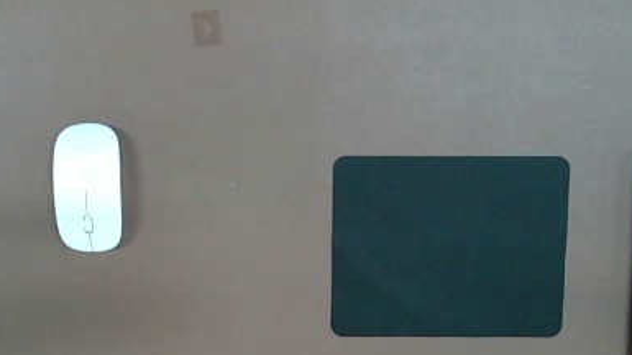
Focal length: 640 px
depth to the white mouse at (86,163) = 56 cm
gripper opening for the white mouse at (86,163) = 6 cm
